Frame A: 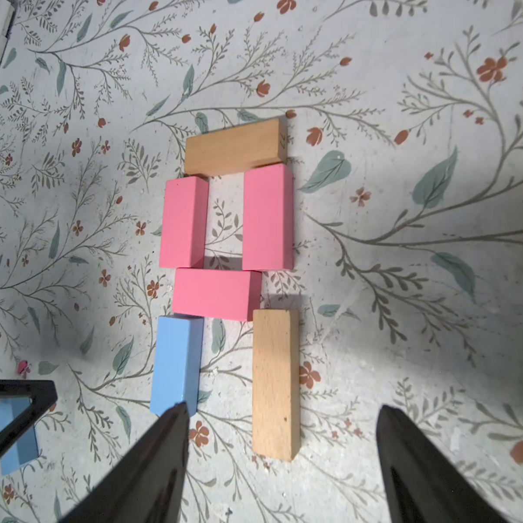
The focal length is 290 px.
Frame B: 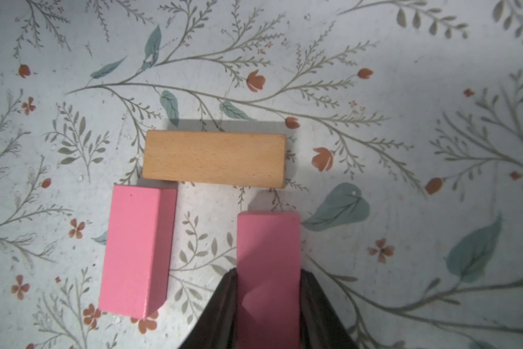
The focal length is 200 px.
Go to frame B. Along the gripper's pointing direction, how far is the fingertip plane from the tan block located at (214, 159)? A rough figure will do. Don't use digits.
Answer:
Three centimetres.
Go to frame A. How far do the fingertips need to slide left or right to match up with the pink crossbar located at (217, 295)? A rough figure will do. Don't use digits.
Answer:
Five centimetres to the left.
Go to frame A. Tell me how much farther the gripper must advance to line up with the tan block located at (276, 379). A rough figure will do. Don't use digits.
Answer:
Six centimetres.
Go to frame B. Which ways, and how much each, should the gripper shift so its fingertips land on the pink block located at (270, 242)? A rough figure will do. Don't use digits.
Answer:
Zero centimetres to the left, three centimetres up, zero centimetres back.
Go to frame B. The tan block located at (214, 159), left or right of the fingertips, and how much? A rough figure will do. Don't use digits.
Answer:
Three centimetres to the left.
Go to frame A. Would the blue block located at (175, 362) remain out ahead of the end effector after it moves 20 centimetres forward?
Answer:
No.
